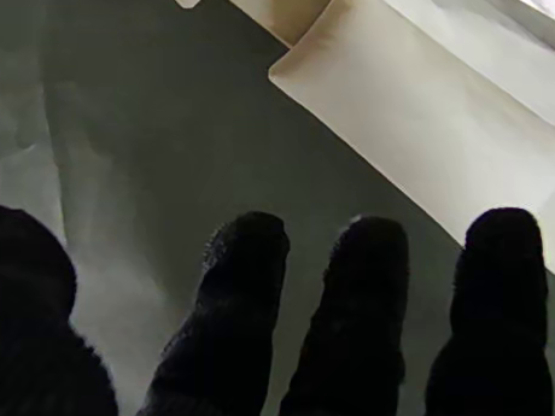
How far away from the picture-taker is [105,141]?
726mm

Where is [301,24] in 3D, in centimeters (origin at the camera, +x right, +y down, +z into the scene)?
(2.6, -20.2, 71.2)

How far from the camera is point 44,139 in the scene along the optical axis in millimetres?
744

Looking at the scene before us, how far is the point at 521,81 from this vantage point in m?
0.61

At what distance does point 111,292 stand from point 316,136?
26.9 cm

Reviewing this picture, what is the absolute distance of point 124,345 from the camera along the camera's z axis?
69.3 cm

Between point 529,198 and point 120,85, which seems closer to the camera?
point 529,198

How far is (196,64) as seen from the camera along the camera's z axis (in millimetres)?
727

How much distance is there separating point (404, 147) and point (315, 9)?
0.613 ft

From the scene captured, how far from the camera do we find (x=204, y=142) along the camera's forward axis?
706 mm

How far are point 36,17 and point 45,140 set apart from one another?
0.15 m

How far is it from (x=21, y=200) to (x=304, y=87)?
34.0cm

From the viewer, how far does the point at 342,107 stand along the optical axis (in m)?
0.68

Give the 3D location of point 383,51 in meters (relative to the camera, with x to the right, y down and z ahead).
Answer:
(0.111, -0.165, 0.679)

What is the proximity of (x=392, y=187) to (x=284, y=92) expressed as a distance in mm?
156

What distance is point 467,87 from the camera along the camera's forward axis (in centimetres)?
64.4

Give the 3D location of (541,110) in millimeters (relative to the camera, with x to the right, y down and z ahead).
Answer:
(250, -93, 611)

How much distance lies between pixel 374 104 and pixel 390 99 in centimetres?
1.7

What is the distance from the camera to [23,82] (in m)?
0.76
